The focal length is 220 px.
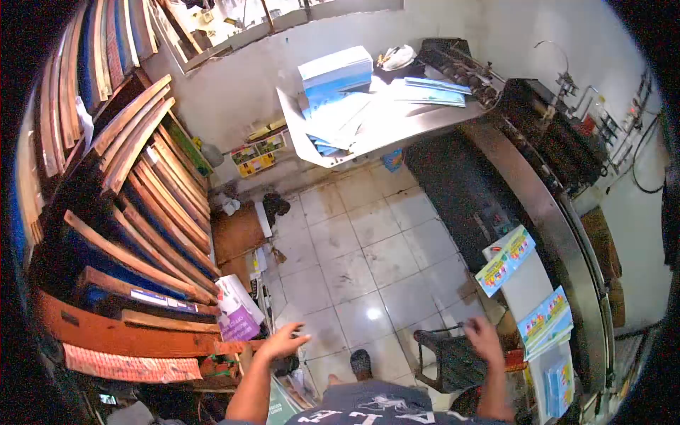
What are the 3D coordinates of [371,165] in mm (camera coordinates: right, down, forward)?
(197, -370, 1609)

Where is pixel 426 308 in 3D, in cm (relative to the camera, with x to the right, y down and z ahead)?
(50.6, 58.7, 120.6)

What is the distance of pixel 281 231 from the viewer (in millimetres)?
1585

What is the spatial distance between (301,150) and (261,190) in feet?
3.180

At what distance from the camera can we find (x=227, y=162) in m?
1.268

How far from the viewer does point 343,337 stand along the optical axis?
119.0 centimetres

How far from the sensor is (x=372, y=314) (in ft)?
4.066

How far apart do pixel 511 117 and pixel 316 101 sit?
0.893 meters

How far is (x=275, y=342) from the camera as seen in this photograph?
409 millimetres

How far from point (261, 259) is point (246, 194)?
48.6 cm

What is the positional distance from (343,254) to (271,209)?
65.0 centimetres

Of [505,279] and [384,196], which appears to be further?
[384,196]

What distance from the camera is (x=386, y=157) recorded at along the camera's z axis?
1584mm

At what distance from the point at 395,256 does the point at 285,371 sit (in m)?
1.020

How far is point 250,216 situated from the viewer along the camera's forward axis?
1.503 metres

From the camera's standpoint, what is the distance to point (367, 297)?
1297 millimetres

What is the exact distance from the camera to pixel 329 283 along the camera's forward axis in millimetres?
1351

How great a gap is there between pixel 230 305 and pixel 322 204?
0.946 metres

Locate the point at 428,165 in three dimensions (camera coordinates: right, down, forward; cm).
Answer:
(58.6, -34.5, 143.6)
